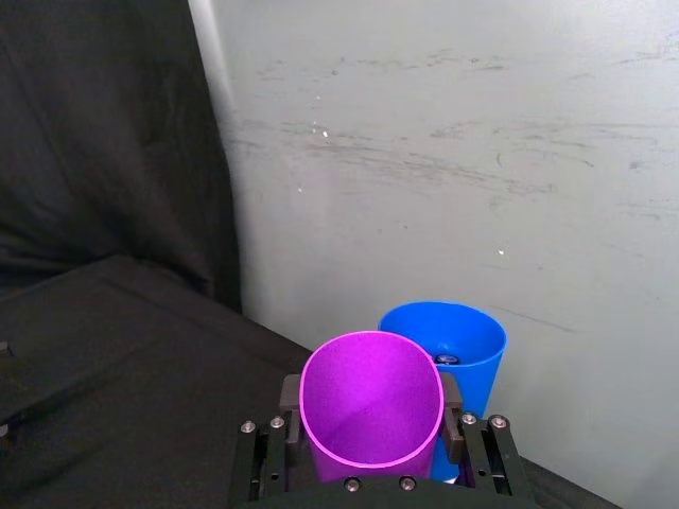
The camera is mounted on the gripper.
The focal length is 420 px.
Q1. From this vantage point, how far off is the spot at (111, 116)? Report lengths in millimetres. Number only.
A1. 648

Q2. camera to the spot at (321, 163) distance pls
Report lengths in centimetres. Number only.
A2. 75.0

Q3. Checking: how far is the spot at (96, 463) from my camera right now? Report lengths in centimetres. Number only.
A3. 36.7

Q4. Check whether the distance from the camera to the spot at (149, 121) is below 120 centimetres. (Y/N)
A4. Y

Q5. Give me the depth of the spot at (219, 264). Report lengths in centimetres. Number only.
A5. 86.4

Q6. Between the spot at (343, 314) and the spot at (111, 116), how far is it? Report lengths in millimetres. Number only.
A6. 553

